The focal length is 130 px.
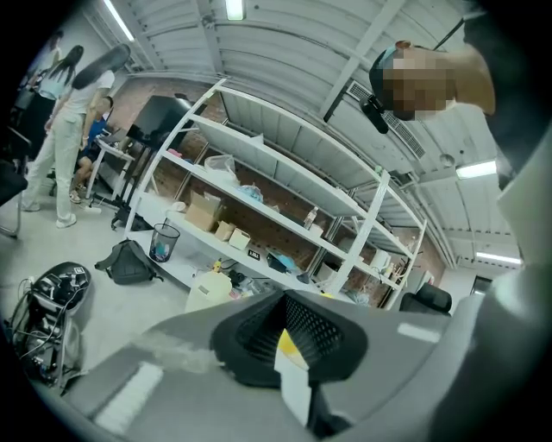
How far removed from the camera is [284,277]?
100.6cm

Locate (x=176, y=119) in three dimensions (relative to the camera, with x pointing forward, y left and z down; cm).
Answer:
(98.5, 114.0, -115.7)

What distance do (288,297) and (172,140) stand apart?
152.1 centimetres

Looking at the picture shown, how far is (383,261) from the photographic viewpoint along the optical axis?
1.177 meters

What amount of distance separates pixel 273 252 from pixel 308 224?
1.277ft

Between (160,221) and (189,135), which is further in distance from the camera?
(189,135)

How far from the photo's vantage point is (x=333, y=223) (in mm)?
1583

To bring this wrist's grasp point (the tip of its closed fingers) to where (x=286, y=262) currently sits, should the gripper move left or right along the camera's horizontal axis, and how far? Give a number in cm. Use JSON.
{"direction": "right", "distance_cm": 5.5}

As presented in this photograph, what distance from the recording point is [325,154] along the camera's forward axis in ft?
3.996

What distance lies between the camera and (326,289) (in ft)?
3.408

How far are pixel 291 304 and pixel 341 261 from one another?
1.790m

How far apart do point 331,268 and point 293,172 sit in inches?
43.68

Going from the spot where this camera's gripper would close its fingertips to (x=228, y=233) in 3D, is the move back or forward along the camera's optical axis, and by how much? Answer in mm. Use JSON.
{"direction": "forward", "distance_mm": 889}

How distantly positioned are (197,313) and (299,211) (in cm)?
157.3

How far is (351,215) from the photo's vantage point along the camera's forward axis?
1.201m

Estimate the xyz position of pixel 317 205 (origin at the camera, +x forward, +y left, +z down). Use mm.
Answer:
(1547, -474, -228)

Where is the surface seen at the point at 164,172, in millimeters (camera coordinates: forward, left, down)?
(1364, 1563, -701)

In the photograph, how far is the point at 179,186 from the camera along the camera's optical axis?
1.410 meters

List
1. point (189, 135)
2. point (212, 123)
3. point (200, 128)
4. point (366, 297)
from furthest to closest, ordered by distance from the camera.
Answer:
1. point (189, 135)
2. point (366, 297)
3. point (200, 128)
4. point (212, 123)

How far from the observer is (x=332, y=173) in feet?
4.765

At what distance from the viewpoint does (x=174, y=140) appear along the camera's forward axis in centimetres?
90.4

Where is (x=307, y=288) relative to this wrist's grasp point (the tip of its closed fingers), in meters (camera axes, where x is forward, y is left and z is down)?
(0.915, -0.233, 0.501)

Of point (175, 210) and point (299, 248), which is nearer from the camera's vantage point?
point (175, 210)

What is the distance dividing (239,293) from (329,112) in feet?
7.744

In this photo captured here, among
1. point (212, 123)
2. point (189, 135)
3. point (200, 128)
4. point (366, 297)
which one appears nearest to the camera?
point (212, 123)

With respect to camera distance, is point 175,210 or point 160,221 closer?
point 175,210

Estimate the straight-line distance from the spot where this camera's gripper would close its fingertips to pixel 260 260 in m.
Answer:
1.012
